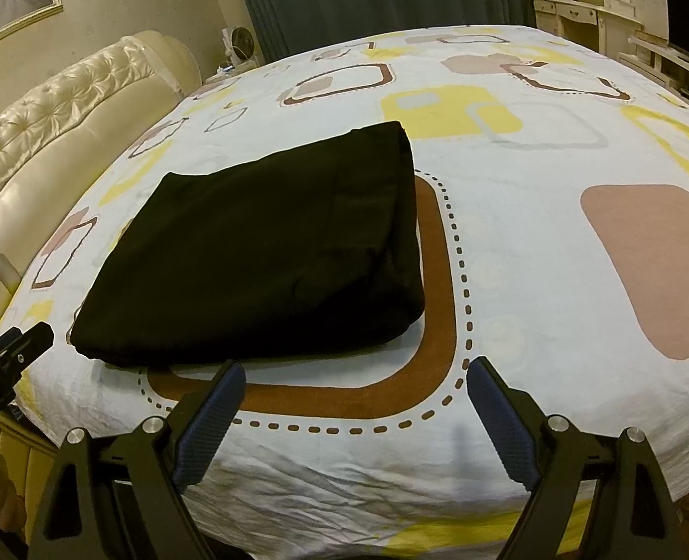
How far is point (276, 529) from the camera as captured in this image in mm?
129

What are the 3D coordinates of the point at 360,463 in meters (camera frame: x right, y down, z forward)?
(0.007, 0.091, 0.134)

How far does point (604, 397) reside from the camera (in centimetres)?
11.1

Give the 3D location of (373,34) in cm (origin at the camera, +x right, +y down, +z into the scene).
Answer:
(24.0, -222.7, 213.8)

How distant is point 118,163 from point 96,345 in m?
1.044

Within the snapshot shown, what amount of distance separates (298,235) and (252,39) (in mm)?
3058

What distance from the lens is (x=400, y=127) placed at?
207 mm

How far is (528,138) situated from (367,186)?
0.226m

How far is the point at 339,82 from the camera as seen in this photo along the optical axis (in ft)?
1.906

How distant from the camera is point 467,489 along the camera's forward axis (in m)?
0.113

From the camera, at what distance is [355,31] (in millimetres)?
2132

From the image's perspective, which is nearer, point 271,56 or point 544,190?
point 544,190

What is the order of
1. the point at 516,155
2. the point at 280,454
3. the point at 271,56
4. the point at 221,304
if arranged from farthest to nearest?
the point at 271,56
the point at 516,155
the point at 221,304
the point at 280,454

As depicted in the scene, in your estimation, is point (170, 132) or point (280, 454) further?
point (170, 132)

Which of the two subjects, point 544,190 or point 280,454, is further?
point 544,190

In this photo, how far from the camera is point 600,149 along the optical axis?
0.232m

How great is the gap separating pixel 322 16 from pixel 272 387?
310.2 centimetres

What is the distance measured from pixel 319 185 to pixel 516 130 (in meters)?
0.256

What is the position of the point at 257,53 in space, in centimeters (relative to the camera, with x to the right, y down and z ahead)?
(-85.6, -216.2, 227.8)

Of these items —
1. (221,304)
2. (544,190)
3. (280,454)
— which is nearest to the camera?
(280,454)

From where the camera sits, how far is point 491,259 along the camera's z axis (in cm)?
19.3

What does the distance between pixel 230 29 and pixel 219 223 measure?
2.823 metres

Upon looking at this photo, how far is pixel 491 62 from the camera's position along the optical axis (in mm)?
500
